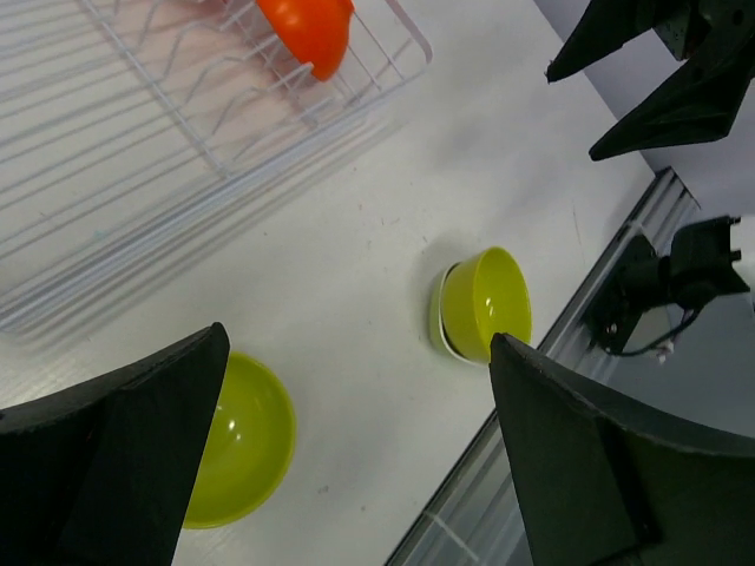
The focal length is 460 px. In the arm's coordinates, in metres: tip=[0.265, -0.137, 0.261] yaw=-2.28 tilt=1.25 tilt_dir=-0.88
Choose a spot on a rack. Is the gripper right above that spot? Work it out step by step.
Rack: at (158, 118)
Spot straight below the gripper: (234, 395)
Error right in the image: about -0.085 m
Error up in the image: about 0.228 m
Image right, in the arm's axes = (cos(yaw), sin(yaw)) = (cos(-2.28), sin(-2.28)) = (-0.651, -0.759)
Image up, in the arm's axes = (-sin(yaw), cos(yaw)) = (0.759, -0.651)
Move = error right * image right + error up * image up = -0.085 * (-0.651, -0.759) + 0.228 * (0.759, -0.651) = (0.228, -0.084) m
New position = tip + move = (0.265, -0.137) + (0.228, -0.084) = (0.493, -0.221) m
Distance to move = sqrt(0.228^2 + (-0.084)^2) = 0.243 m
Lined up (within 0.02 m)? 0.243 >= 0.02, so no
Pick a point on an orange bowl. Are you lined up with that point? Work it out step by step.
Orange bowl: at (313, 26)
Spot straight below the gripper: (234, 395)
Error right in the image: about 0.017 m
Error up in the image: about 0.283 m
Image right, in the arm's axes = (cos(yaw), sin(yaw)) = (cos(-2.28), sin(-2.28)) = (-0.651, -0.759)
Image up, in the arm's axes = (-sin(yaw), cos(yaw)) = (0.759, -0.651)
Move = error right * image right + error up * image up = 0.017 * (-0.651, -0.759) + 0.283 * (0.759, -0.651) = (0.204, -0.197) m
New position = tip + move = (0.265, -0.137) + (0.204, -0.197) = (0.469, -0.334) m
Distance to move = sqrt(0.204^2 + (-0.197)^2) = 0.284 m
Lined up (within 0.02 m)? 0.284 >= 0.02, so no
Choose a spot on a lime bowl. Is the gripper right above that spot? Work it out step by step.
Lime bowl: at (250, 442)
Spot straight below the gripper: (234, 395)
Error right in the image: about 0.017 m
Error up in the image: about -0.033 m
Image right, in the arm's axes = (cos(yaw), sin(yaw)) = (cos(-2.28), sin(-2.28)) = (-0.651, -0.759)
Image up, in the arm's axes = (-sin(yaw), cos(yaw)) = (0.759, -0.651)
Move = error right * image right + error up * image up = 0.017 * (-0.651, -0.759) + (-0.033) * (0.759, -0.651) = (-0.036, 0.009) m
New position = tip + move = (0.265, -0.137) + (-0.036, 0.009) = (0.229, -0.128) m
Distance to move = sqrt((-0.036)^2 + 0.009^2) = 0.037 m
Lined up (within 0.02 m)? 0.037 >= 0.02, so no
